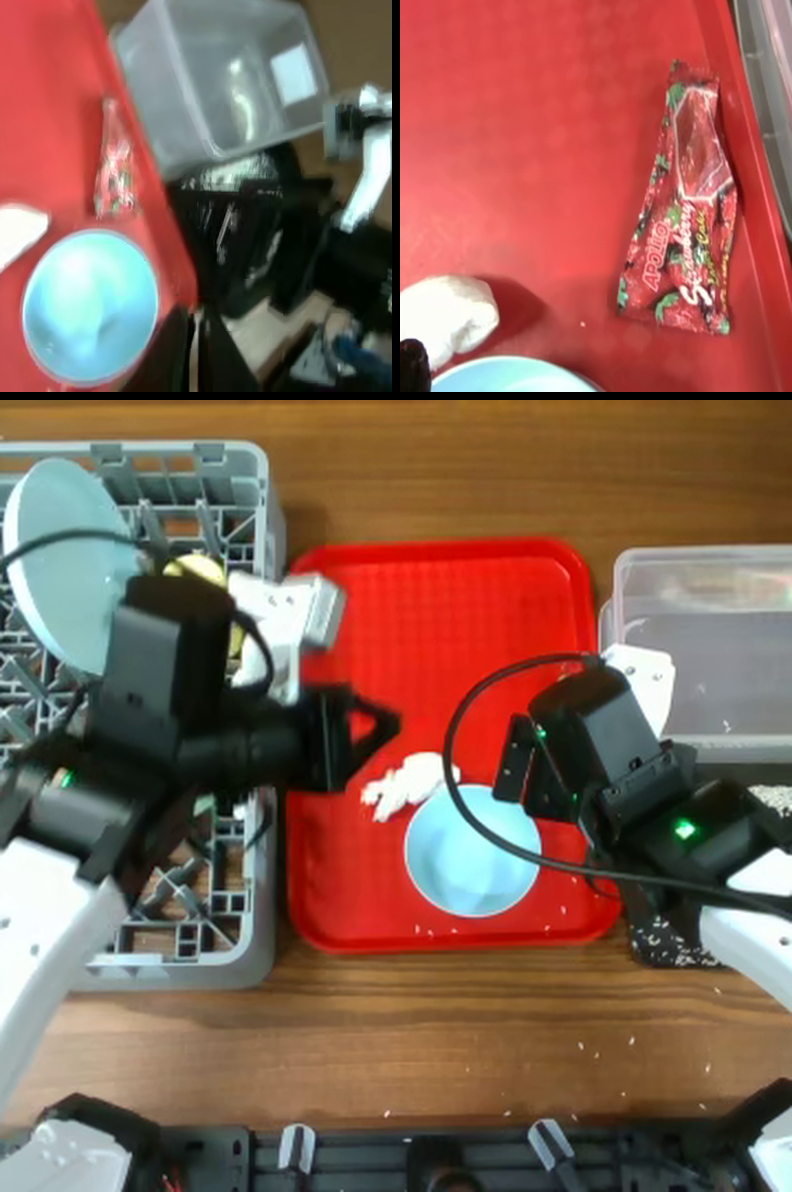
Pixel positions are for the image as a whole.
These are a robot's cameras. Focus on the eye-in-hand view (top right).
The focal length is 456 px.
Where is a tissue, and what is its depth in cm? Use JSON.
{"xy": [434, 317], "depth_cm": 20.9}
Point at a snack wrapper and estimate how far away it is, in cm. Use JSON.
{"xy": [686, 205], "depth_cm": 23.2}
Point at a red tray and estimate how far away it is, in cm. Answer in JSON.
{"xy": [483, 86], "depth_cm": 26.8}
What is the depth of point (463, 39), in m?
0.277
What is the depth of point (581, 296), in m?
0.235
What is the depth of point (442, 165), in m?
0.262
